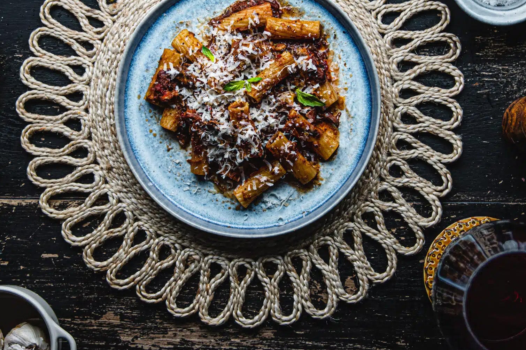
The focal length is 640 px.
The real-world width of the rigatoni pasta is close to 0.161 metres.
